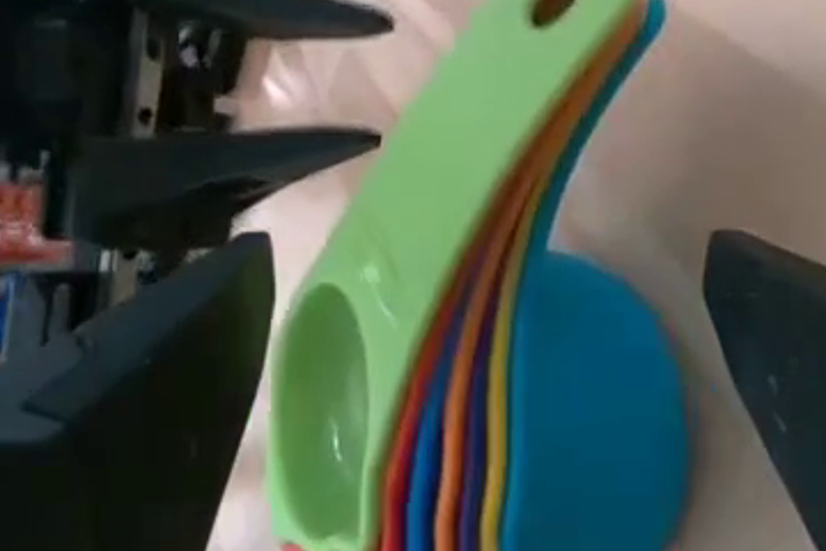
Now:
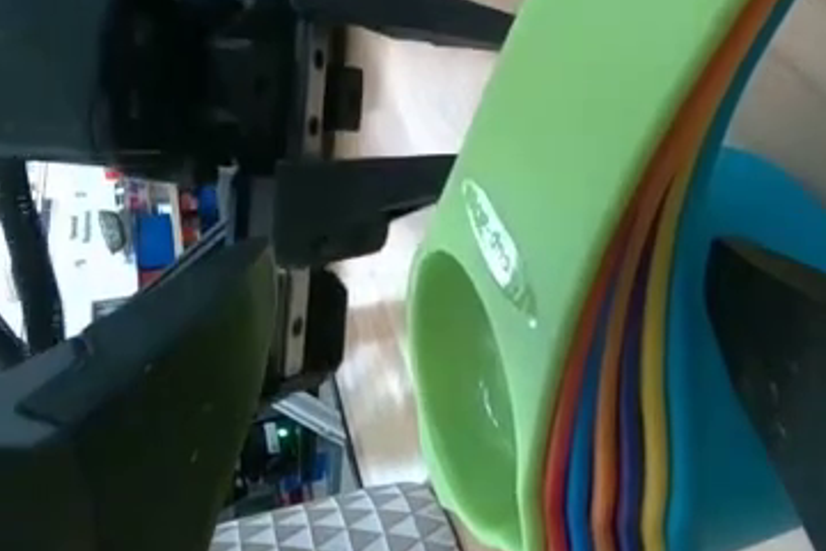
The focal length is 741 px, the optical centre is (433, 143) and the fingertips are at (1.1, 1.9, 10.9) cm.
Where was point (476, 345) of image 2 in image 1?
[337, 383]
